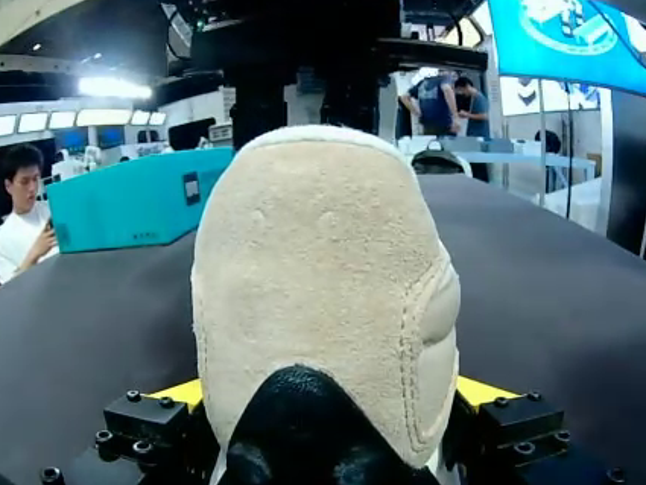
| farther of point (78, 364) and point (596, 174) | point (596, 174) |
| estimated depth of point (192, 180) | 53.7 cm |
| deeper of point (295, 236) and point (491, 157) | point (491, 157) |
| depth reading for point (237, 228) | 7.9 cm |
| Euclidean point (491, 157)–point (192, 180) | 197.8 cm |
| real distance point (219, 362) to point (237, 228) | 3.5 cm |
